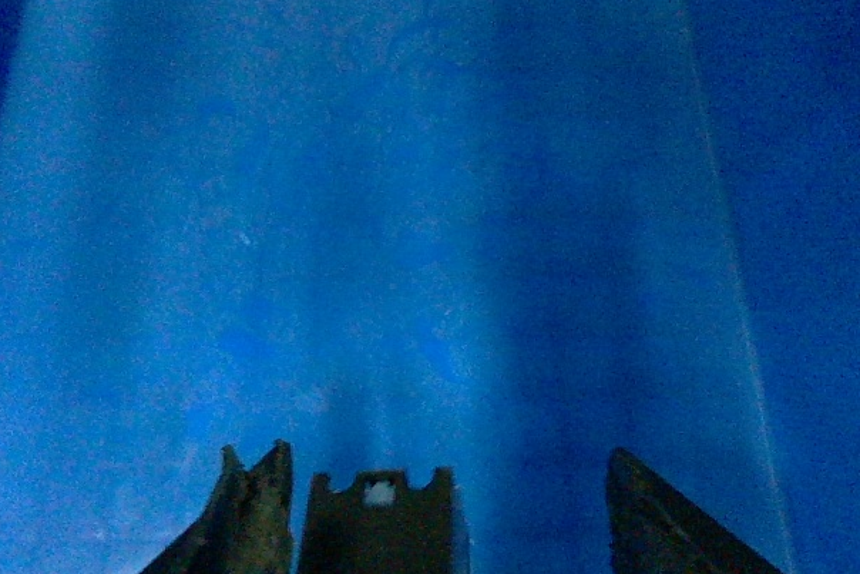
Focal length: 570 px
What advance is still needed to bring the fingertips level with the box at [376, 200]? Roughly 6.7 inches.
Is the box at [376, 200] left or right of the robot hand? Left, I think.
